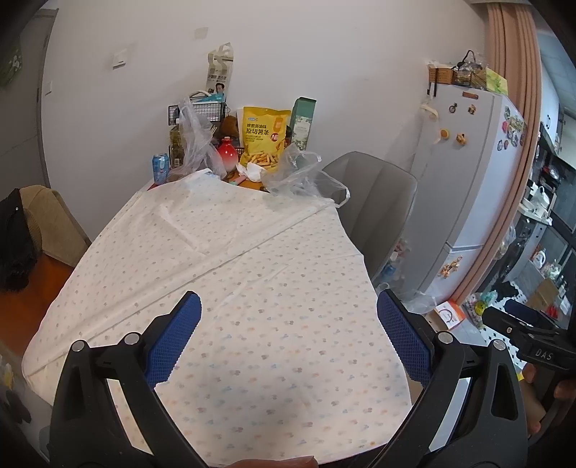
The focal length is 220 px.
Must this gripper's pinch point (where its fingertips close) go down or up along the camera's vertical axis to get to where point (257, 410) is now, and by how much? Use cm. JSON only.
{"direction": "down", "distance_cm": 20.0}

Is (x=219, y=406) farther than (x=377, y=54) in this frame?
No

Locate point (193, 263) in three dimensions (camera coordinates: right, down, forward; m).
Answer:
(-0.192, 0.067, 0.420)

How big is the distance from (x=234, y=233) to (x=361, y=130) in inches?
38.22

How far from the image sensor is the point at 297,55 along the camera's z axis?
85.0 cm

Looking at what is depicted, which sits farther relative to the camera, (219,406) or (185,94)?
(185,94)

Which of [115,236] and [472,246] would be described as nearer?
[115,236]

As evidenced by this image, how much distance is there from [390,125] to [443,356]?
4.426ft

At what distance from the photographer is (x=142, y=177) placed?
1057mm

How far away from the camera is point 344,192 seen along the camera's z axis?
649mm

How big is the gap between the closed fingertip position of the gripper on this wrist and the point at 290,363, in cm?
22.4

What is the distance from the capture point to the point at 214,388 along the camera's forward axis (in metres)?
0.232

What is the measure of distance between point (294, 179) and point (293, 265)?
237 mm

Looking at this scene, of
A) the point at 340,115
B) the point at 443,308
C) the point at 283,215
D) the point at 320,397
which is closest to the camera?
the point at 320,397

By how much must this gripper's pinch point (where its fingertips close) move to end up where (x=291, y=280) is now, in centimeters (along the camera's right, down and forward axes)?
(0.7, 6.4, 30.3)

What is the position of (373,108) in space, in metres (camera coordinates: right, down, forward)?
(0.478, -0.682, 1.033)

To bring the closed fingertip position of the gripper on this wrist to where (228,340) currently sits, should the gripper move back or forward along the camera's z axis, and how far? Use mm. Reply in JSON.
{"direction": "forward", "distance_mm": 172}

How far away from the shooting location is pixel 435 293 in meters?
1.147

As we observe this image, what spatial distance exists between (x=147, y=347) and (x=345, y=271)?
452 mm

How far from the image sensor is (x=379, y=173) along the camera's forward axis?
875 mm

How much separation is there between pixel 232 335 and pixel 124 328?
0.190 m

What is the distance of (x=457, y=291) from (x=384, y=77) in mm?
1498

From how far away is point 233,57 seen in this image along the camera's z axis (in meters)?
0.788

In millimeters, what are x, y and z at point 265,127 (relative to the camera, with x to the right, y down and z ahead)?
(-91, -421, 836)

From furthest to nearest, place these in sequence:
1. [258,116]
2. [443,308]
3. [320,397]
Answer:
[443,308] > [258,116] > [320,397]

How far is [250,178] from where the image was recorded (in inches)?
33.06

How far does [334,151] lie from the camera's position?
1157 millimetres
